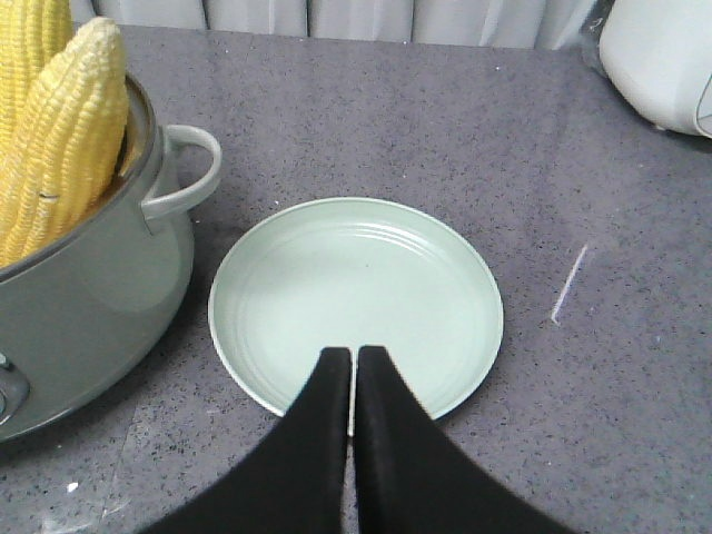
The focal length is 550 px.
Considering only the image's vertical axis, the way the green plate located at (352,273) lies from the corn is down.
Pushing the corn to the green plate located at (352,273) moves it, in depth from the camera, farther
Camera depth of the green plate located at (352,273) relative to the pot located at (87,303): farther.
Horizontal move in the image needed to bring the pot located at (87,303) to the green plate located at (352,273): right.
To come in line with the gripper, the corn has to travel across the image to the right.
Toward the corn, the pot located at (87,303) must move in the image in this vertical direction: up.
